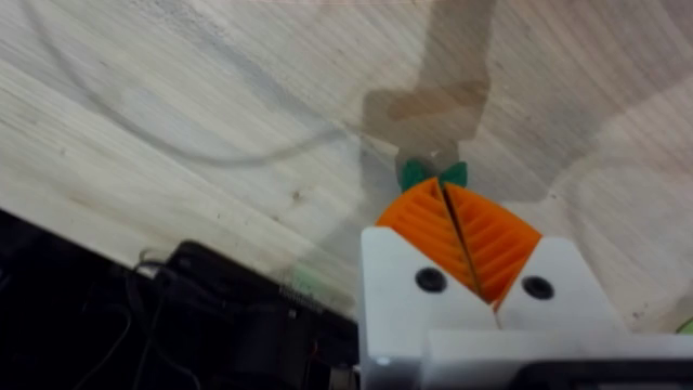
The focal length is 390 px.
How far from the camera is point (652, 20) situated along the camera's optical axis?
165 millimetres

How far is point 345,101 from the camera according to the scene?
7.87 inches

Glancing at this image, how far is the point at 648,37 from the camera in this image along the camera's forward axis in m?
0.169

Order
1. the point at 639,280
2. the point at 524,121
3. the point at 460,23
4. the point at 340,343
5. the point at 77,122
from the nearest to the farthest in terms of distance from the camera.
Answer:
the point at 460,23
the point at 524,121
the point at 77,122
the point at 639,280
the point at 340,343

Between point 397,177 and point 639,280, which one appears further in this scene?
point 639,280

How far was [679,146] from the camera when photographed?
0.198m

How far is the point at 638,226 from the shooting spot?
0.753 ft

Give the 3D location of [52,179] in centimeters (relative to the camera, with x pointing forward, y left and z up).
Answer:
(25.5, 18.8, 1.3)

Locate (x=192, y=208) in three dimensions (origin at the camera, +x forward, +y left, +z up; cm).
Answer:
(25.8, 9.9, -0.6)

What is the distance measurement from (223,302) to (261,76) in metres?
0.179

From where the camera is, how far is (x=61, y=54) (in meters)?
0.200

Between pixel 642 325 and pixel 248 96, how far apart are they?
1.007 ft

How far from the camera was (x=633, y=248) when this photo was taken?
23.9cm

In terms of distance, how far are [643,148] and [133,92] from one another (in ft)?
0.872

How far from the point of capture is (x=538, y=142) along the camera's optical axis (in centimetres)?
20.4

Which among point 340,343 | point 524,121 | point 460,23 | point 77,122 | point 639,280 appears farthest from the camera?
point 340,343

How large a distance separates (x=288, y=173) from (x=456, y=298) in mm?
146

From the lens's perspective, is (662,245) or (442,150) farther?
(662,245)

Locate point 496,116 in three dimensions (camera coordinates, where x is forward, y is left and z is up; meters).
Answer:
(0.197, -0.077, 0.041)

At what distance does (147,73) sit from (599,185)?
247 mm

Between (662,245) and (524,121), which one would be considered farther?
(662,245)

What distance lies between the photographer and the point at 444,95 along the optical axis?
0.193 metres

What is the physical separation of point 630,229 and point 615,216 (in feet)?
0.050
